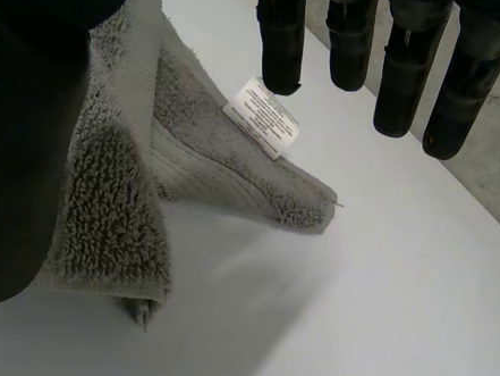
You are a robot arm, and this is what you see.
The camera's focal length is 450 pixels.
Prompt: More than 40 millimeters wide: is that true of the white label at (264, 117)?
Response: no

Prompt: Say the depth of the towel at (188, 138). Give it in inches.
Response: 9.9

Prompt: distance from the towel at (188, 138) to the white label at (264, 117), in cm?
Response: 5.8

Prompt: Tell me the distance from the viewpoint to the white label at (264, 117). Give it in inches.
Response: 11.2

